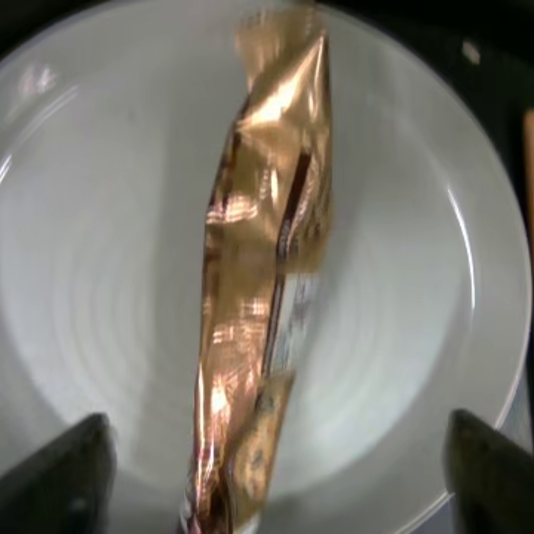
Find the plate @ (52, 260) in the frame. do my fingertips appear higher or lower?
Lower.
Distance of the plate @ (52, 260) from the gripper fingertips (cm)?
Approximately 10.5 cm.
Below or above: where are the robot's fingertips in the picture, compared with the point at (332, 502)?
Above.
